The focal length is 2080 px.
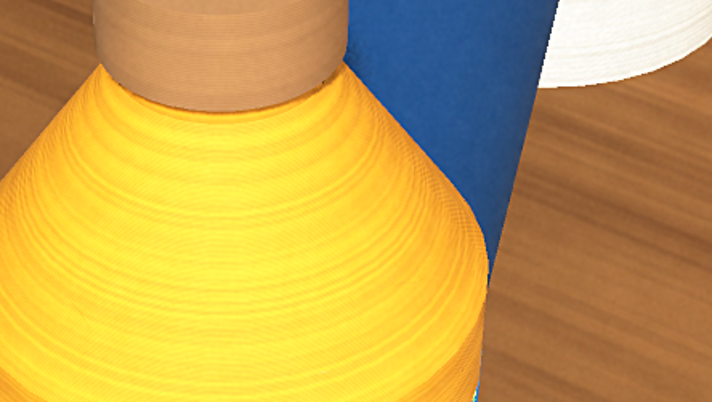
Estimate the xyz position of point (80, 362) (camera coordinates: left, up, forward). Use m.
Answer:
(0.032, -0.019, 0.243)

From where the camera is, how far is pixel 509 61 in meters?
0.35

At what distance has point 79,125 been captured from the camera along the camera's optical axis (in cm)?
24.8

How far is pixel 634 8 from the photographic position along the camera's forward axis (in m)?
0.47

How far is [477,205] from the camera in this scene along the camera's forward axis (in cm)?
37.7

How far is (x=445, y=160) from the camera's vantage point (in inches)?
14.23

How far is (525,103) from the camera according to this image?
372 millimetres

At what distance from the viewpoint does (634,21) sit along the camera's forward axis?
0.48 metres

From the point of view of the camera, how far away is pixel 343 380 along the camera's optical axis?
244 mm

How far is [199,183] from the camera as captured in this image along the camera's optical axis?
0.24 m
